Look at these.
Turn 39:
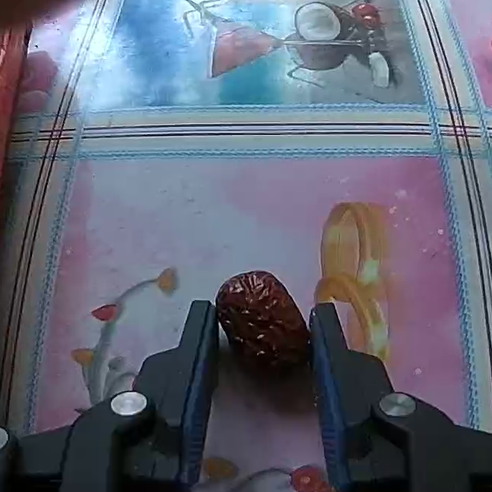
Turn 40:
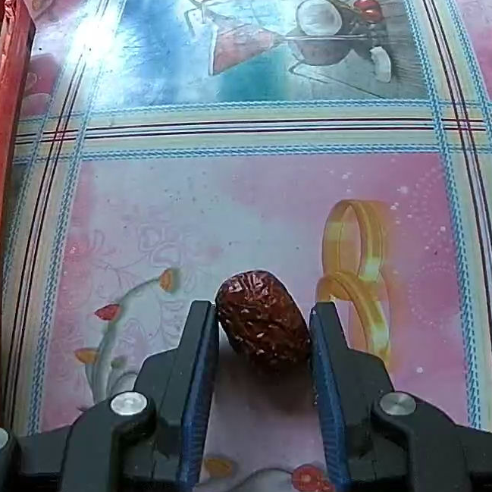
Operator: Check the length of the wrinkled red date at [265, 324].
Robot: roughly 0.028 metres
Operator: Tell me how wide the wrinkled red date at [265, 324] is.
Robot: roughly 0.019 metres
